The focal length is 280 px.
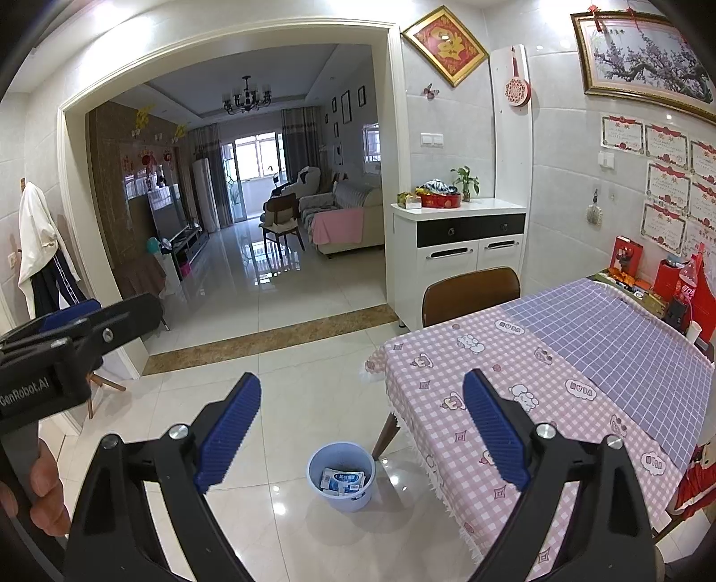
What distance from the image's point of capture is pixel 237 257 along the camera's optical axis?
369.3cm

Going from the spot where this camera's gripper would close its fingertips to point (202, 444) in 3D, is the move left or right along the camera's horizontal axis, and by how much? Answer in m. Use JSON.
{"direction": "left", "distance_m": 0.058}

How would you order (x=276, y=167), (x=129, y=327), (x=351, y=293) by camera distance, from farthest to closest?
(x=276, y=167)
(x=351, y=293)
(x=129, y=327)

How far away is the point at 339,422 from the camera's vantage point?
131.3 cm

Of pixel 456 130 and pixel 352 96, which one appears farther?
pixel 352 96

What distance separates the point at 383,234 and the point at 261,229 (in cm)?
290.6

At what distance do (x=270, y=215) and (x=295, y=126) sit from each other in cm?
344.8

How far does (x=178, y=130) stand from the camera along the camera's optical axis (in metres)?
3.391

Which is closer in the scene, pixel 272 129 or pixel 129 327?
pixel 129 327

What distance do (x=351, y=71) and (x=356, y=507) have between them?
4654 millimetres

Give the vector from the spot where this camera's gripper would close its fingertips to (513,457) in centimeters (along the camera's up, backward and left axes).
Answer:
(-2.2, 5.2, -5.5)

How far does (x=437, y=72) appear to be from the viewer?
1275 mm

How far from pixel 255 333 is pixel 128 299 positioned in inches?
82.67

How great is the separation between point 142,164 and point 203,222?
275.7 cm

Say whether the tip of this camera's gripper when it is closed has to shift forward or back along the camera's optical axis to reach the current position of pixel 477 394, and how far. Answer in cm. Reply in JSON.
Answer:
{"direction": "back", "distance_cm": 2.0}

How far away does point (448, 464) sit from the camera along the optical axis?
41.0cm

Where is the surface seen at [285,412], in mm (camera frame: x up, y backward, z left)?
(-621, -1378, 410)

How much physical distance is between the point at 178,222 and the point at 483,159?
4.591m

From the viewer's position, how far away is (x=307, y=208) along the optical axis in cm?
430.8

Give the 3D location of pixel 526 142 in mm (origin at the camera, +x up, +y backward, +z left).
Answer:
(1044, -1376, -1104)

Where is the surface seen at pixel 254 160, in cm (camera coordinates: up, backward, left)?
(314.8, -539.8, 242.0)

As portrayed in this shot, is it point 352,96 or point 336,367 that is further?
point 352,96

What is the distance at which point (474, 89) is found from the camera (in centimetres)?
138.5

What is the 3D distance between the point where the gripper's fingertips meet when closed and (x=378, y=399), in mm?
1408

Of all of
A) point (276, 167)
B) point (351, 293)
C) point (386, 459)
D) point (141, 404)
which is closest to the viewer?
point (386, 459)

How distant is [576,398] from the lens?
467mm

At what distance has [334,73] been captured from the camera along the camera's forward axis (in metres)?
3.022
